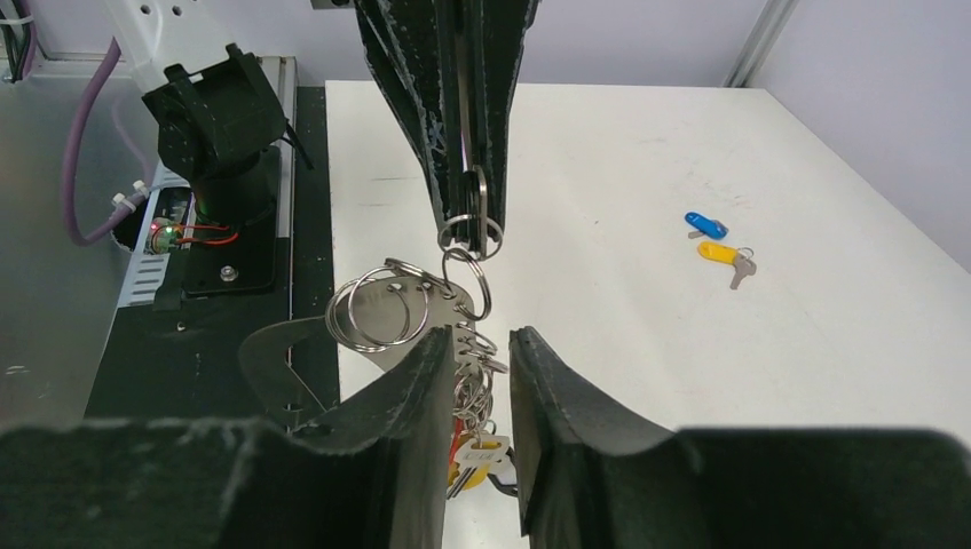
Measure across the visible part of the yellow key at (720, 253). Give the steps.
True size ≈ 4.0 cm
Edges: (699, 247), (735, 258)
Size in pixels = √((735 − 699)² + (258 − 247)²) = 38 px
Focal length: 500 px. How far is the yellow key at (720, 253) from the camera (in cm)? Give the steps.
Distance = focal length × true size ÷ size in pixels = 500 × 4.0 ÷ 38 = 52.6 cm
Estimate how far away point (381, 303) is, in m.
0.159
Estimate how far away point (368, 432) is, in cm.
7.3
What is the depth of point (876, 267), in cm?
54.8
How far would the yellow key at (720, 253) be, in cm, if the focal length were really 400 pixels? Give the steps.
Distance = focal length × true size ÷ size in pixels = 400 × 4.0 ÷ 38 = 42.1 cm
